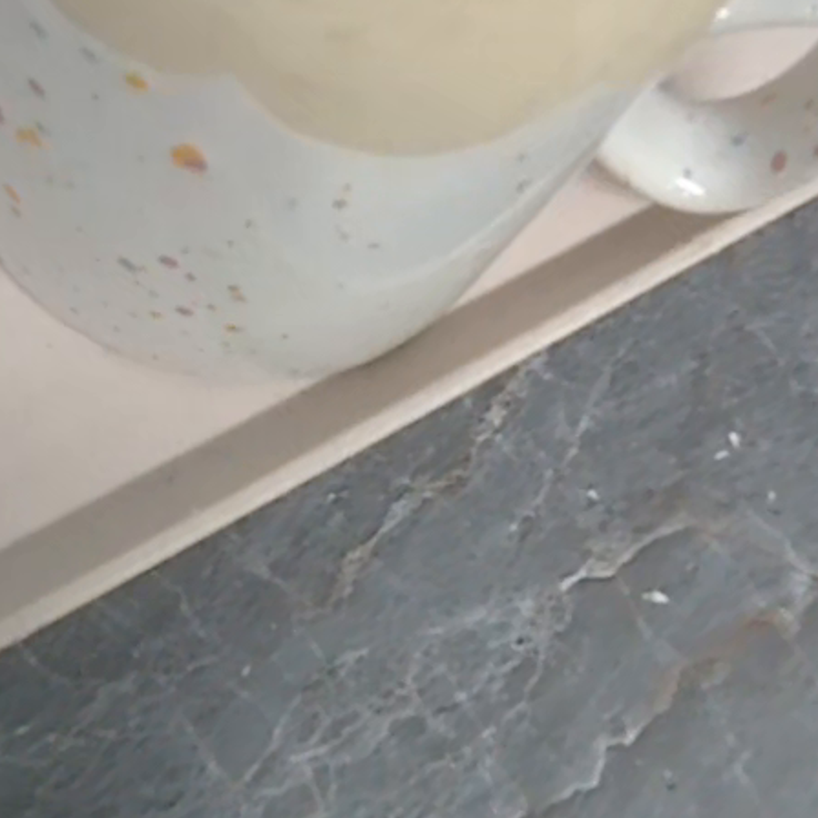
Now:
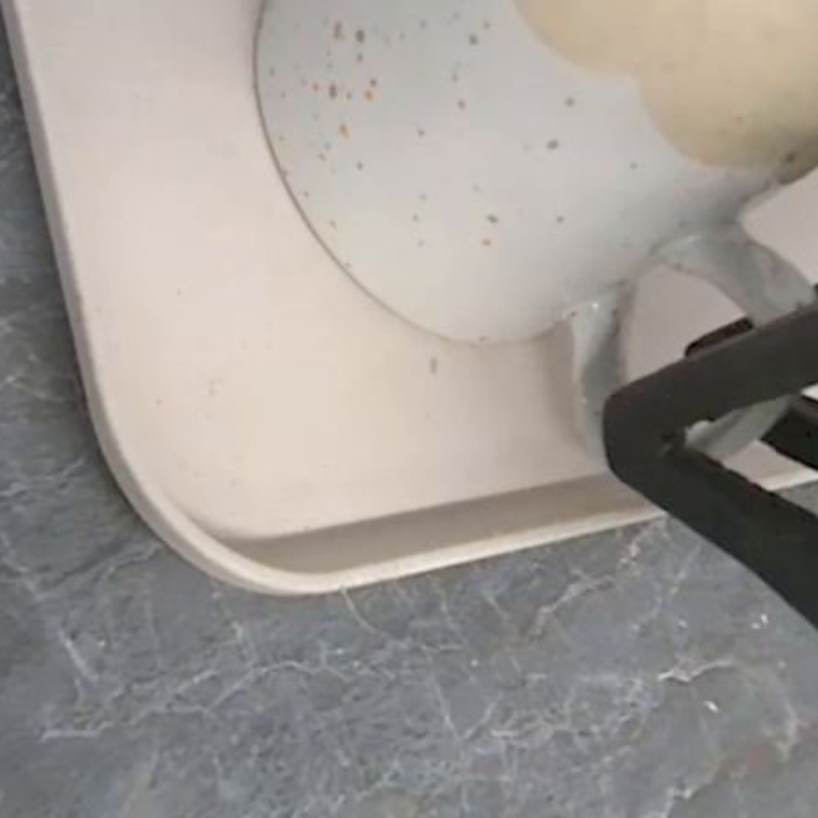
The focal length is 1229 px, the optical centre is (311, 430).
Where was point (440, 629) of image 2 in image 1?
[181, 642]
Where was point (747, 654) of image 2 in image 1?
[710, 501]
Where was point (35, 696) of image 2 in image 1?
out of view
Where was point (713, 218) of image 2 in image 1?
moved
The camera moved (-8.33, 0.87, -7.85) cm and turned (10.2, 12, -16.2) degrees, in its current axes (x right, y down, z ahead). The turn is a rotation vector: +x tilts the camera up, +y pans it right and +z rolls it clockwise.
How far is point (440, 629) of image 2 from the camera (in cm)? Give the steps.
Same point in image 1: (181, 642)
Lens distortion: small, but non-square pixels can throw off triangulation
Estimated depth ~ 22.5 cm
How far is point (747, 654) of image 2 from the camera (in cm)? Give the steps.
Same point in image 1: (710, 501)
Lens distortion: small, but non-square pixels can throw off triangulation
Estimated depth ~ 26.7 cm
